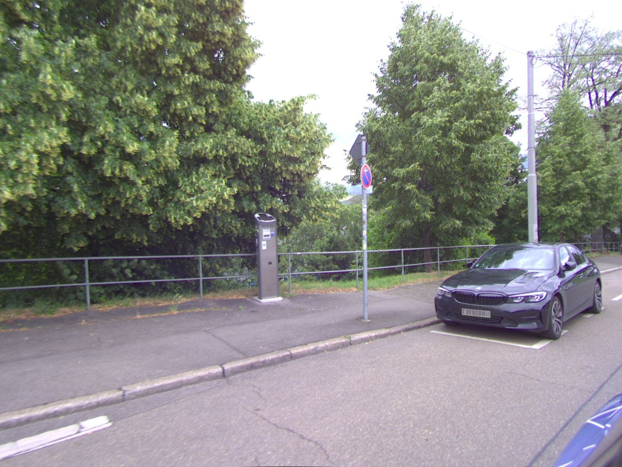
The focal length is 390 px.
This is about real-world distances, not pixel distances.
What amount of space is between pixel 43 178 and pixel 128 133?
156 centimetres

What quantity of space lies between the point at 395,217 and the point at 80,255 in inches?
345

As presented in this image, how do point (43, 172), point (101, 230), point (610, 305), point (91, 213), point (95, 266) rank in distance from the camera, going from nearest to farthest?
point (43, 172), point (91, 213), point (101, 230), point (95, 266), point (610, 305)

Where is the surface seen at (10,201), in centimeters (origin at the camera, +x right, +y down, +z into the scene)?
(-436, -45, 535)

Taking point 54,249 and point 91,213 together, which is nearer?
point 91,213

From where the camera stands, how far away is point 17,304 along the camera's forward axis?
700 centimetres

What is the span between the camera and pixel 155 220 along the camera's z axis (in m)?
6.94

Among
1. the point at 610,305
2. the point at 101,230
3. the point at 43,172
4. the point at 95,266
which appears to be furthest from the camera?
the point at 610,305

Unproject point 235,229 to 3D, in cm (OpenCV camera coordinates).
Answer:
(-156, -9, 790)

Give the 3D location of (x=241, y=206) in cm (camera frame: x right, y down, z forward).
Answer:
(-155, -58, 851)

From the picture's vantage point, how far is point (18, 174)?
4956 millimetres

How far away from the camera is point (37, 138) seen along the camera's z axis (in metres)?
5.20

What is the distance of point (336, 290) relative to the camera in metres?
9.23

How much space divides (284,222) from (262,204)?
1.55 metres

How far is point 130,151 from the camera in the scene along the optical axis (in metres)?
6.35

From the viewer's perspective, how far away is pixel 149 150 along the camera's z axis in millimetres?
6730

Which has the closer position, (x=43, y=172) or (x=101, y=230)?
(x=43, y=172)

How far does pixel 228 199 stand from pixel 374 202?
6288 millimetres

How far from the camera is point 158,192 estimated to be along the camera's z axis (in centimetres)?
790

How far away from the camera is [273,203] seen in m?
8.11

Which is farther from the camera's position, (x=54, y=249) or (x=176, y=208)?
(x=54, y=249)

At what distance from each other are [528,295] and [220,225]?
5496 mm

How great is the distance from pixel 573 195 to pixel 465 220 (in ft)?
43.5
